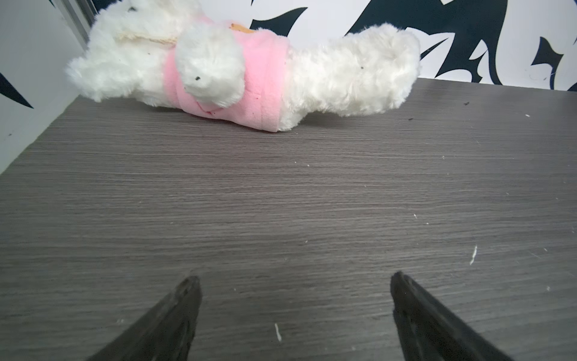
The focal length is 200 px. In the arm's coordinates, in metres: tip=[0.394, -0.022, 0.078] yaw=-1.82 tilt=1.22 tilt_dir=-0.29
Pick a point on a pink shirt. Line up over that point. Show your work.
Pink shirt: at (263, 75)
Going straight down, the gripper lands at: (283, 315)
Gap right in the picture ≈ -0.030 m
Gap up in the picture ≈ 0.154 m
Picture right, in the arm's axes = (cos(yaw), sin(yaw)) = (cos(-1.82), sin(-1.82)) = (-0.247, -0.969)
Picture up, in the arm's axes = (-sin(yaw), cos(yaw)) = (0.969, -0.247)
Move = gap right · picture right + gap up · picture up = -0.030 · (-0.247, -0.969) + 0.154 · (0.969, -0.247) = (0.157, -0.009) m
Target = tip + move = (0.394, -0.022) + (0.157, -0.009) = (0.551, -0.031) m
Distance to move = √(0.157² + (-0.009)²) = 0.157 m
Lined up before the move (within 0.02 m)? 0.157 ≥ 0.02, so no
